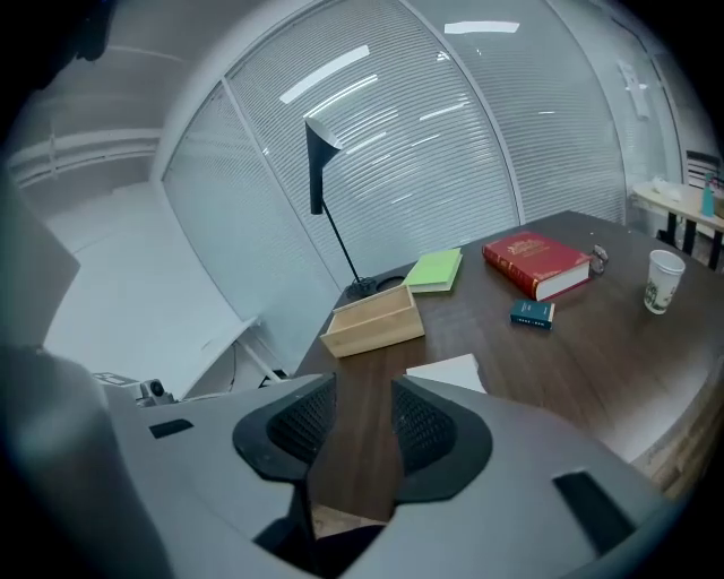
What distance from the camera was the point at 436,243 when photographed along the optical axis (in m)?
0.803

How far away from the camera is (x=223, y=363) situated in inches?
42.63

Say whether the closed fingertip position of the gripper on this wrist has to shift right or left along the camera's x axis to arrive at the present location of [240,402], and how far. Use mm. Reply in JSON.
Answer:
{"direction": "left", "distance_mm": 50}

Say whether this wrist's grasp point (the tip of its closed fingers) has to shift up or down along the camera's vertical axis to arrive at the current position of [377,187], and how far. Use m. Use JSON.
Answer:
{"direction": "up", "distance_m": 0.542}

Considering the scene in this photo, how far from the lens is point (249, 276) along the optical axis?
1118 mm

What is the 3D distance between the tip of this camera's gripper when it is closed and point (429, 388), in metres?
0.049

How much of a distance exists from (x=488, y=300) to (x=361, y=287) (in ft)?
1.497

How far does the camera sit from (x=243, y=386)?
4.025 feet

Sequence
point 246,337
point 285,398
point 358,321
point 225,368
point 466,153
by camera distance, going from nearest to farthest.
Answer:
point 285,398 < point 358,321 < point 466,153 < point 225,368 < point 246,337

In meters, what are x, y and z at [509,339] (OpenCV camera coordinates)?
(0.253, 0.085, 0.236)

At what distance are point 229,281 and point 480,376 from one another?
1.603 m

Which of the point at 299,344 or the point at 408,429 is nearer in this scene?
the point at 408,429

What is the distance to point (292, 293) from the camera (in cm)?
112.7

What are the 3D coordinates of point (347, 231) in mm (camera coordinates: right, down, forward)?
(-81, -311, 861)

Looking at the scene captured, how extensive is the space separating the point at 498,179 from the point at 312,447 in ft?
3.403

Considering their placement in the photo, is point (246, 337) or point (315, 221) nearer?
point (315, 221)

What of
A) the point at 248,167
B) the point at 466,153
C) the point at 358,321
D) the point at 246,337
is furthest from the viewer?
the point at 246,337

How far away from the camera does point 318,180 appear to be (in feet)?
1.637

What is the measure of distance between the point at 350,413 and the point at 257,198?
1.127m

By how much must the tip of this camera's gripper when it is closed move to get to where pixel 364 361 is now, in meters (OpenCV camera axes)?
(0.010, 0.106, 0.263)

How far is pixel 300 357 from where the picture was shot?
1.471m

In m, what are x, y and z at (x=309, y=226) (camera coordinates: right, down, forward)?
(-0.298, -0.354, 0.887)

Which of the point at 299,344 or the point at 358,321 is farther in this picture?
the point at 299,344

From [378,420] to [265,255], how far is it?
3.659 feet

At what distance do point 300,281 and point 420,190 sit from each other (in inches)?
34.00

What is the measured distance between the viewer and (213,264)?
3.677 ft

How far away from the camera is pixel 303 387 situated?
8.7 centimetres
